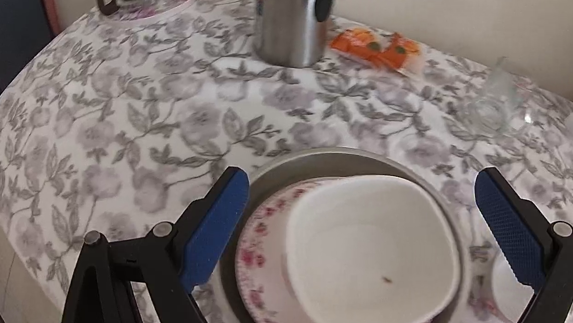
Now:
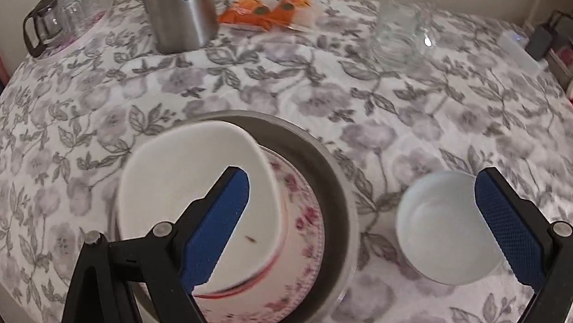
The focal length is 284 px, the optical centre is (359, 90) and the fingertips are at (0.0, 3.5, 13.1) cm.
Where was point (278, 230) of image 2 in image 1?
[452, 281]
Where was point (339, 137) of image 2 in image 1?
[440, 190]
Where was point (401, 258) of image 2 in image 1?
[477, 303]
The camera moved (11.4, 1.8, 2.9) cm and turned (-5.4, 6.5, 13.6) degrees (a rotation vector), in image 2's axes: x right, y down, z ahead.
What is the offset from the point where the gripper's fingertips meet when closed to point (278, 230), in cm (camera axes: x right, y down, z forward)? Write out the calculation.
Match in image 1: (452, 281)
Lens distortion: too large to triangulate
Depth ≈ 13.6 cm
Right of the camera ≈ -4.4 cm
Down from the camera ≈ 7.6 cm
Offset = (right, down, depth) - fingertips = (-4.4, 7.6, 13.6) - (0.0, 3.5, 13.1) = (-4.4, 4.1, 0.5) cm
Would closing now pinch that exact spot? no
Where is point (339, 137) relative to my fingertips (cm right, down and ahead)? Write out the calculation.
Match in image 1: (440, 190)
Lens distortion: too large to triangulate
Depth ≈ 33.9 cm
Right of the camera = (x - centre x) * depth / focal length = (339 - 359) * 33.9 / 284 = -2.4 cm
Down from the camera = (y - centre y) * depth / focal length = (137 - 90) * 33.9 / 284 = 5.6 cm
Offset = (right, down, depth) - fingertips = (-2.4, 5.6, 33.9) - (0.0, 3.5, 13.1) = (-2.4, 2.1, 20.8) cm
Would closing now pinch that exact spot? no
